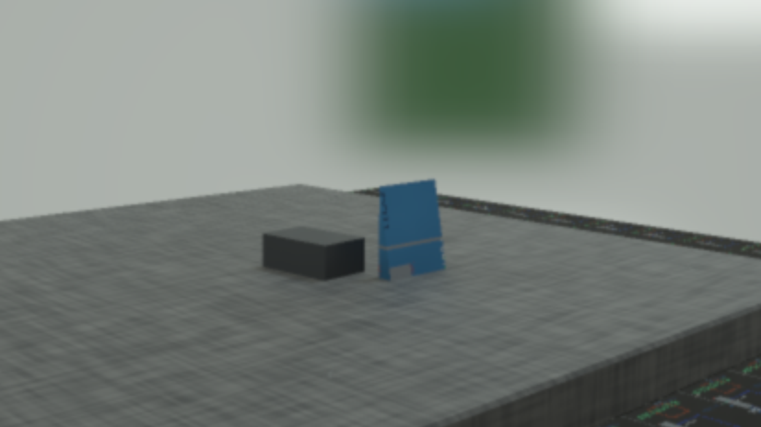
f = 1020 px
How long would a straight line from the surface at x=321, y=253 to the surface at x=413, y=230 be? approx. 2.3 in
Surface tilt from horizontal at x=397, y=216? approx. 79 deg
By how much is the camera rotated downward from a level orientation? approx. 10 deg
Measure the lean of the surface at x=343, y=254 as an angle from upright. approx. 0 deg
